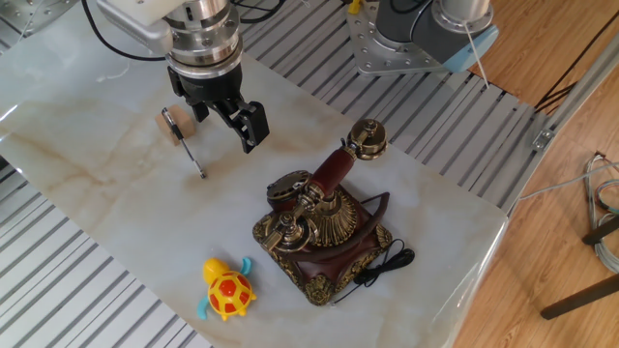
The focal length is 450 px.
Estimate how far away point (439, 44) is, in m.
0.878
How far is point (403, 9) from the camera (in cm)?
91.3
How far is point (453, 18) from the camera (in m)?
0.818
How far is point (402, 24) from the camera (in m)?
0.930
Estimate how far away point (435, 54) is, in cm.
90.5
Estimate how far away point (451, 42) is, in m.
0.855
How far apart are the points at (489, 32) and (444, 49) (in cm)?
8.6
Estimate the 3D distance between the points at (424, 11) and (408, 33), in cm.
5.7
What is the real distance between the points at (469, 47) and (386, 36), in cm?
20.9
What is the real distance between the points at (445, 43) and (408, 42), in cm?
13.9
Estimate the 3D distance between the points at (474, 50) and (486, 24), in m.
0.050
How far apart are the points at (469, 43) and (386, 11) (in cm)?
19.8
